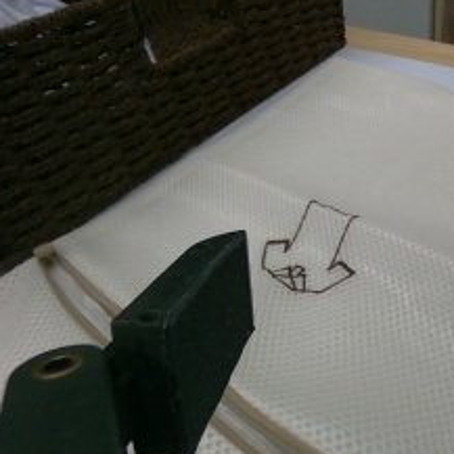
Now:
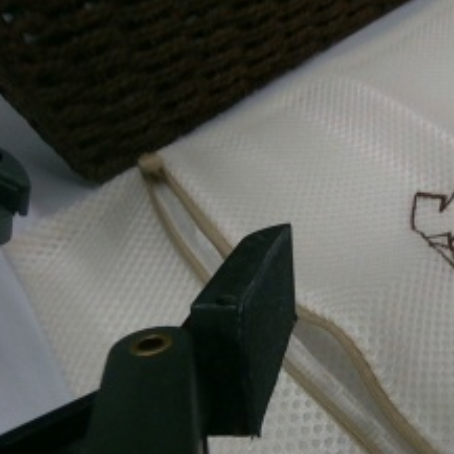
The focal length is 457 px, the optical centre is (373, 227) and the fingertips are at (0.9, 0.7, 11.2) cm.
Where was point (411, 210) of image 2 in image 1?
[262, 255]
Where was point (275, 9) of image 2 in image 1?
[146, 119]
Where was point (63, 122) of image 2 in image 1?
out of view
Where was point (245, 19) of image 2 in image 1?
[120, 130]
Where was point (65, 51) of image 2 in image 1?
out of view
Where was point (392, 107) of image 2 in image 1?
[246, 180]
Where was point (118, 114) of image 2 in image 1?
[14, 216]
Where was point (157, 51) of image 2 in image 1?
[45, 163]
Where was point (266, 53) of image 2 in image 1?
[144, 153]
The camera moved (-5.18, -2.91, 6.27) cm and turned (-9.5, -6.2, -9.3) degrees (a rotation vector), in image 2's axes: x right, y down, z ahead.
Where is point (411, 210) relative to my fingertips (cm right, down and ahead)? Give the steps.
Match in image 1: (262, 255)
Lens distortion: small
With the camera's turn undone = (262, 255) rotated by (9.5, 6.2, 9.3) degrees = (316, 165)
Shift in x = 316 - 411 = -95 px
Pixels from centre = 316 - 373 = -57 px
Depth = (focal length × move right - pixels from centre × move ahead) / shift = (457 × (-5.18) - (-57) × 6.27) / (-95) = (-2367.26 - (-357.39)) / (-95) = -2009.87 / (-95) = 21.2 cm
Right of the camera = (x - centre x) × depth / focal length = (411 - 373) × 21.2 / 457 = 1.8 cm
Down from the camera = (y - centre y) × depth / focal length = (210 - 227) × 21.2 / 457 = -0.8 cm
Offset = (right, down, depth) - fingertips = (1.8, -0.8, 21.2) - (0.9, 0.7, 11.2) = (0.9, -1.5, 10.0) cm
Would the fingertips close on that exact spot? no
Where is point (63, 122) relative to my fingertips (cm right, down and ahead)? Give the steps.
Match in image 1: out of view, so can't triangulate
Estimated depth ≈ 19.9 cm
Right of the camera ≈ -13.7 cm
Down from the camera ≈ -4.6 cm
Offset = (right, down, depth) - fingertips = (-13.7, -4.6, 19.9) - (0.9, 0.7, 11.2) = (-14.6, -5.3, 8.7) cm
Would the fingertips close on that exact spot? no
